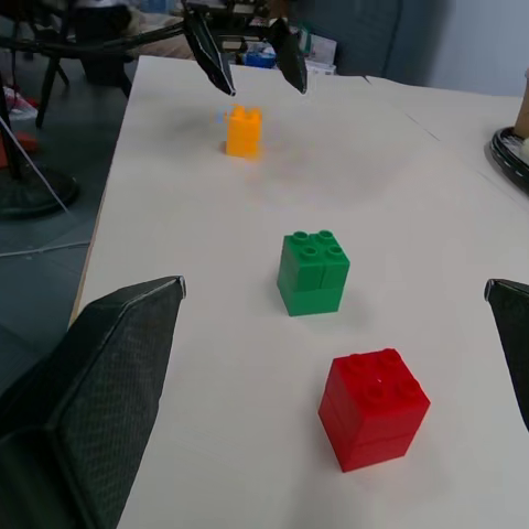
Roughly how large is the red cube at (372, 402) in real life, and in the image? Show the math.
True size ~ 4.6 cm
Edge pixels: (359, 354), (389, 460)
Size in the image = sqrt((389 - 359)**2 + (460 - 354)**2) = 110 px
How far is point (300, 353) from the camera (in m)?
0.225
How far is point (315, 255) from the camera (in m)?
0.230
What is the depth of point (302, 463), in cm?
17.5
